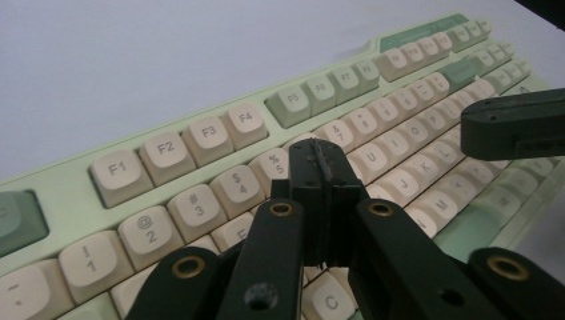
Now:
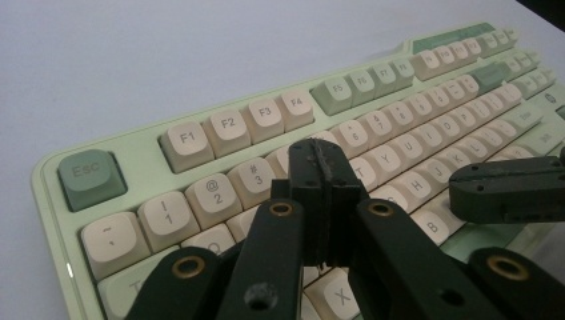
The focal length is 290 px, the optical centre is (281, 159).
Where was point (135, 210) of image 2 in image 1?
[56, 255]
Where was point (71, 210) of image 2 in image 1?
out of view
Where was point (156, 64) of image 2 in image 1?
[104, 79]
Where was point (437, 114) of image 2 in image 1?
[405, 117]
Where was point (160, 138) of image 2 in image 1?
[90, 168]
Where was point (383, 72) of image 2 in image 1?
[344, 76]
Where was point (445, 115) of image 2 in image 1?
[413, 118]
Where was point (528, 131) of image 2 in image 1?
hidden
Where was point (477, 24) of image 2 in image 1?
[449, 16]
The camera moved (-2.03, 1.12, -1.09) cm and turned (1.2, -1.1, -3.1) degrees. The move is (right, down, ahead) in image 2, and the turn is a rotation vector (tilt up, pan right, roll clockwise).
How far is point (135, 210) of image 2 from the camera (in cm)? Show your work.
In image 1: (56, 255)
Lens distortion: small
Without the rotation = (56, 255) rotated by (-1.2, 1.1, 3.1) degrees = (58, 248)
Shift in x = 58 - 135 = -77 px
Pixels from centre = 58 - 281 = -223 px
Depth = (focal length × move right - pixels from centre × move ahead) / shift = (290 × (-2.03) - (-223) × (-1.09)) / (-77) = (-588.7 - 243.07) / (-77) = -831.77 / (-77) = 10.8 cm
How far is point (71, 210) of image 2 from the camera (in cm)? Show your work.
In image 1: out of view, so can't triangulate
Depth ≈ 10.2 cm
